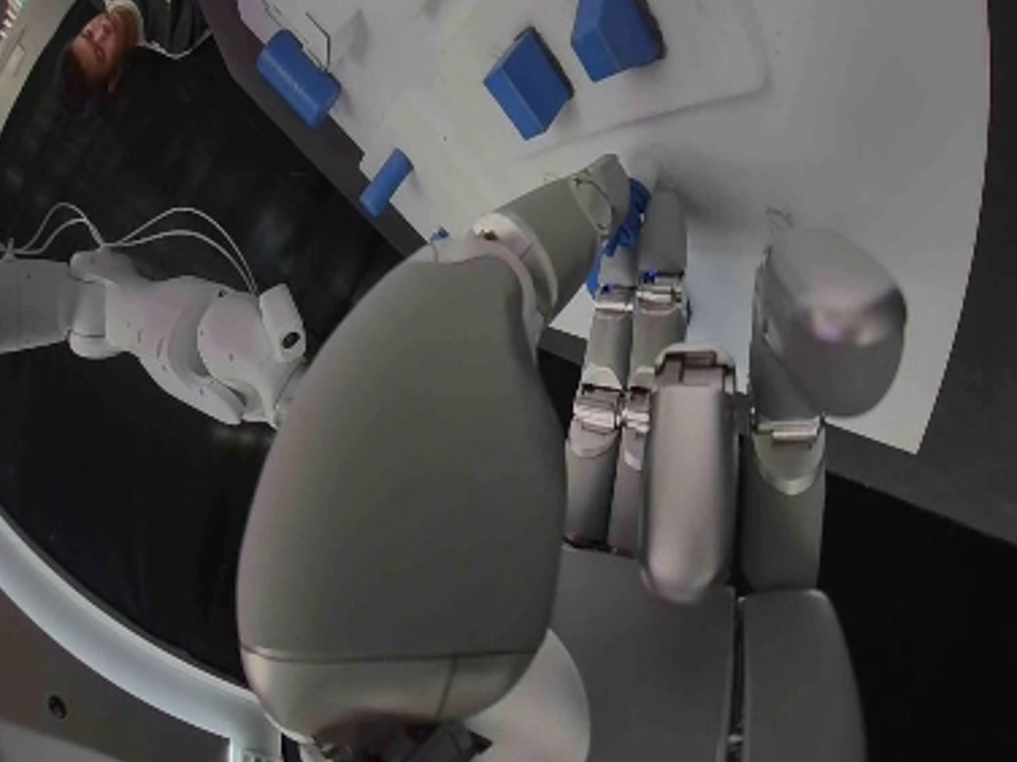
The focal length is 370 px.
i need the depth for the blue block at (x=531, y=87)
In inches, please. 3.9
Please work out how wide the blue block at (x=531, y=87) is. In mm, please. 20
